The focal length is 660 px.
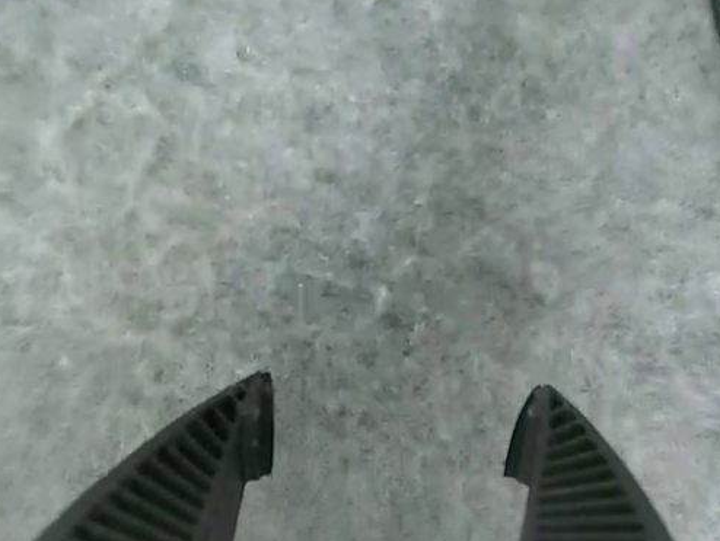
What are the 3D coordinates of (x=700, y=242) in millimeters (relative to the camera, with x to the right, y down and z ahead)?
(92, -7, 183)

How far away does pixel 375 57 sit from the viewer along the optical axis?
0.560 feet

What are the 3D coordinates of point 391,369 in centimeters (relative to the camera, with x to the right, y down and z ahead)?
(0.8, 2.5, 16.2)

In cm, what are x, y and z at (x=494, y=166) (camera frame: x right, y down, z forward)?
(3.5, -2.7, 17.4)

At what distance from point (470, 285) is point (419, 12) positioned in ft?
0.24

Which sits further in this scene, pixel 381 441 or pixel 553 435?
pixel 381 441

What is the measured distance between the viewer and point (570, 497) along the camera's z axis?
0.10 metres

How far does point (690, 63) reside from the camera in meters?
0.19

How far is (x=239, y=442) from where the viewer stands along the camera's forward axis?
11.4 centimetres

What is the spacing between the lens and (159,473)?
9.8 cm

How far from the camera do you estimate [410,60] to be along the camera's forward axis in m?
0.17

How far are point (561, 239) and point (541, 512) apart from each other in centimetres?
9.6

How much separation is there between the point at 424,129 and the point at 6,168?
0.10m

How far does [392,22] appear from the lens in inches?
6.79

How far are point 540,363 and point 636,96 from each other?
0.08 meters

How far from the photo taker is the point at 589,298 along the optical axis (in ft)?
0.57

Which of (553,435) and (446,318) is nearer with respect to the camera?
(553,435)

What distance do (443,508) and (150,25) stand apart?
0.14 metres

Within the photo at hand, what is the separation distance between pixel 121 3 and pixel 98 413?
0.321ft

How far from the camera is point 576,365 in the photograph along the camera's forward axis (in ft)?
0.56

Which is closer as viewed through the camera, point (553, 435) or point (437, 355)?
point (553, 435)
